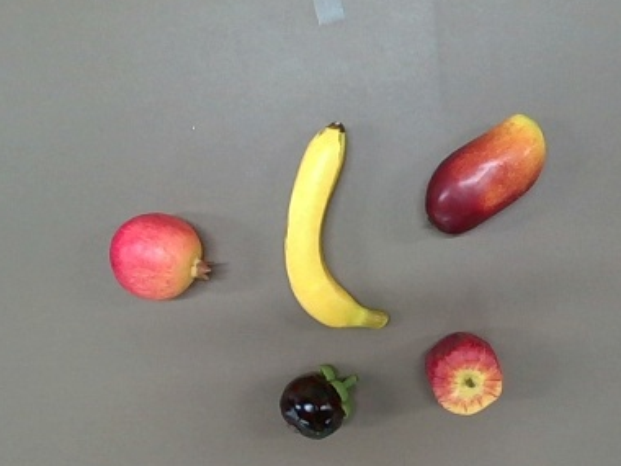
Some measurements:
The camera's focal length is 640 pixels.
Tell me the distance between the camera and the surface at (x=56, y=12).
Roughly 58.7cm
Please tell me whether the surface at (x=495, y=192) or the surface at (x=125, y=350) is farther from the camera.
The surface at (x=125, y=350)
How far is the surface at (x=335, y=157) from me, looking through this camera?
Roughly 55.4cm
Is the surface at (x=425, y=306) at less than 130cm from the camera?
Yes
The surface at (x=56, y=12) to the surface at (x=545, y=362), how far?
Roughly 55.4cm
